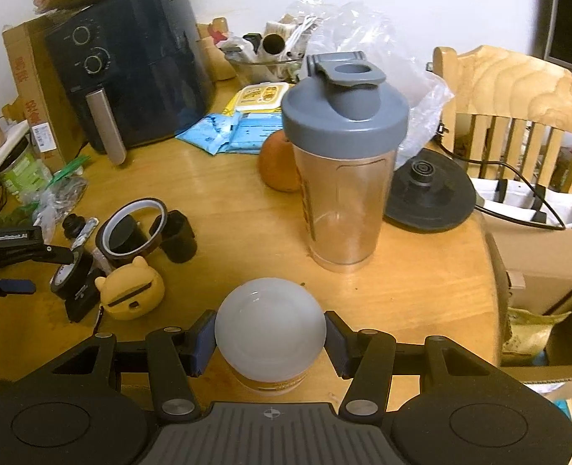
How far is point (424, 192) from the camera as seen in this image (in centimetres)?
34.6

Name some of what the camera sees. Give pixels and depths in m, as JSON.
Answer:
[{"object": "white-lidded jar", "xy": [271, 329], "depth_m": 0.122}, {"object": "shaker", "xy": [344, 153], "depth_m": 0.190}, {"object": "orange", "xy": [277, 161], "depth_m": 0.361}, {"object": "table", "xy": [233, 220], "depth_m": 0.378}, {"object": "yellow bear case", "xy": [131, 289], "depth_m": 0.276}, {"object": "air fryer", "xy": [129, 65], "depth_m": 0.398}]

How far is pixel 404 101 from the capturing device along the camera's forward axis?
0.192 metres

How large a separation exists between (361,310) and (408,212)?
128mm

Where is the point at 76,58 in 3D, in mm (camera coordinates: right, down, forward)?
(-330, -284, 361)

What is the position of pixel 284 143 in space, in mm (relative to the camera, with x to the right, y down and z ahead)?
(-2, -105, 360)

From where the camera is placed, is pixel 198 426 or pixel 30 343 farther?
pixel 30 343

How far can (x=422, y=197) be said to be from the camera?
1.129ft

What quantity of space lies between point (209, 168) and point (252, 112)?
0.122 metres

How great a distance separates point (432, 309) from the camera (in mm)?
276

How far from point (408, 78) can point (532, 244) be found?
32.1 centimetres

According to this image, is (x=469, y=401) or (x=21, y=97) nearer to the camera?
(x=469, y=401)

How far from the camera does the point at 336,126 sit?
0.178 metres

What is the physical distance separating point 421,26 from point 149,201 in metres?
0.785

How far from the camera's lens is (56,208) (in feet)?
1.392

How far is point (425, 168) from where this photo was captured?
1.139ft

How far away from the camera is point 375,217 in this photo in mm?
258
